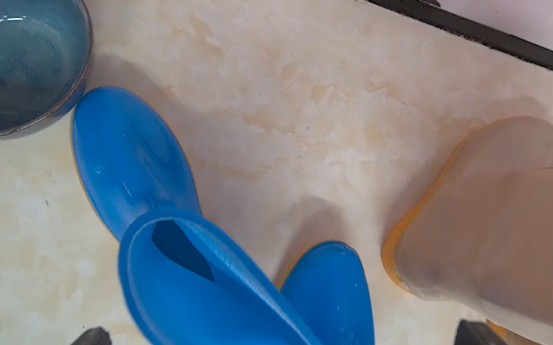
Question: The spot at 24,125 further away than the spot at 279,66?
[a] No
[b] Yes
Answer: [a] No

Question: The spot at 413,310 — depth?
[a] 4 in
[b] 2 in
[c] 17 in
[d] 8 in
Answer: [c] 17 in

Question: Find the distance between the spot at 240,40 and the camera.
[a] 16 in
[b] 51 in
[c] 29 in
[d] 91 in
Answer: [a] 16 in

Question: How far does the camera sit from the spot at 174,21?
[a] 30 in
[b] 104 in
[c] 16 in
[d] 55 in
Answer: [c] 16 in

Question: Which has the larger depth value, the spot at 472,206 or the spot at 286,182?
[a] the spot at 472,206
[b] the spot at 286,182
Answer: [b] the spot at 286,182

